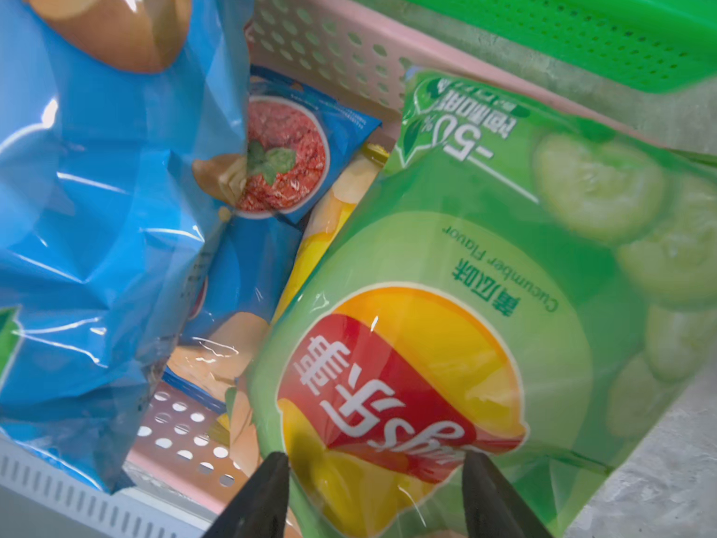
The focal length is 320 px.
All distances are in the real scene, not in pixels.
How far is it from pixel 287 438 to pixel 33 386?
0.089 metres

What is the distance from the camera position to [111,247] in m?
0.116

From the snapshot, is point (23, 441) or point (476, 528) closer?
point (476, 528)

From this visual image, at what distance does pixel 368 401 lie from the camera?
3.72 inches

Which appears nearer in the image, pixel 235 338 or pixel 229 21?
pixel 229 21

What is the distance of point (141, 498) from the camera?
273 millimetres

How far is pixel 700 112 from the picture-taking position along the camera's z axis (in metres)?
0.204

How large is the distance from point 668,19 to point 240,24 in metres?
0.173

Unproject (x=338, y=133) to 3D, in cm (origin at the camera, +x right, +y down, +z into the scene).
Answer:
(-1.1, -7.0, 18.2)

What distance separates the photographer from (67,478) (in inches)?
11.22

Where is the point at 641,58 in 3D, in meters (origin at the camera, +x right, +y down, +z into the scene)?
(0.157, -0.108, 0.172)

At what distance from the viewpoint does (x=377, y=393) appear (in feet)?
0.309

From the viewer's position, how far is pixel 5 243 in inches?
4.05

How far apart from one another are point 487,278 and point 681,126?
230mm

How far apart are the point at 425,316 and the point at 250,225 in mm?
126

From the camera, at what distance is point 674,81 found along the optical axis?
0.180 m

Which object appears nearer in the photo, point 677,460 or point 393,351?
point 393,351

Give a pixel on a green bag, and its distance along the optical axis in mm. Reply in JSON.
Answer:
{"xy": [498, 261], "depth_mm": 95}
